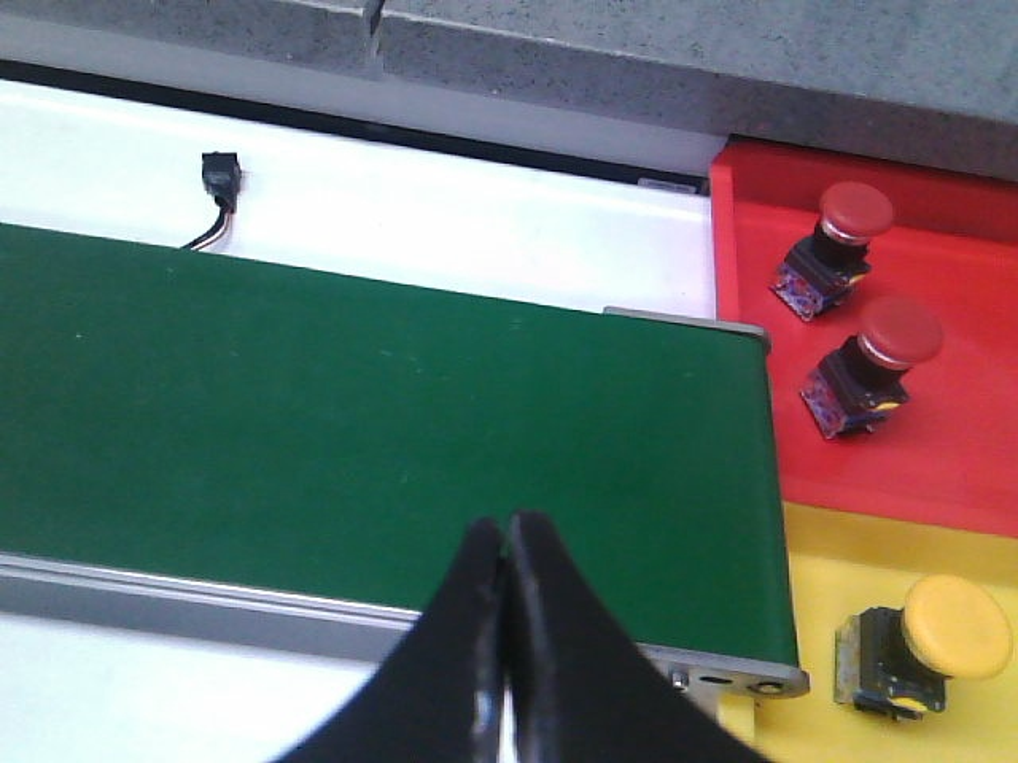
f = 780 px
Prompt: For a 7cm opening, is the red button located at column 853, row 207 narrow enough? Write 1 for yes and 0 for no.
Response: 1

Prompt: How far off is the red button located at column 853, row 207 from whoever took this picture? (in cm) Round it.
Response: About 41cm.

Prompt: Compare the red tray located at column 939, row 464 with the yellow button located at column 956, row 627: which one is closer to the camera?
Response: The yellow button.

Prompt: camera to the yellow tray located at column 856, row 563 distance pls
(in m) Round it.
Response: About 0.37m.

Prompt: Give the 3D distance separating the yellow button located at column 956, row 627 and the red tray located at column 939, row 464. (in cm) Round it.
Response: About 15cm.

